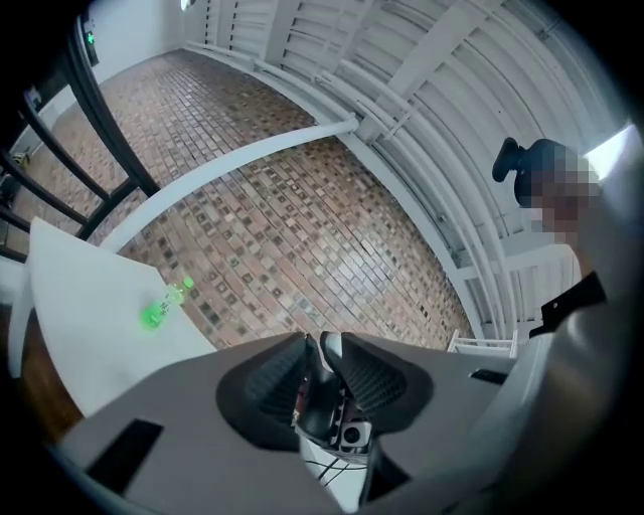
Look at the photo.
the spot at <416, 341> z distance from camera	99.9 cm.
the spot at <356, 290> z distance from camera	92.7 cm.
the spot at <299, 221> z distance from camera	90.6 cm.
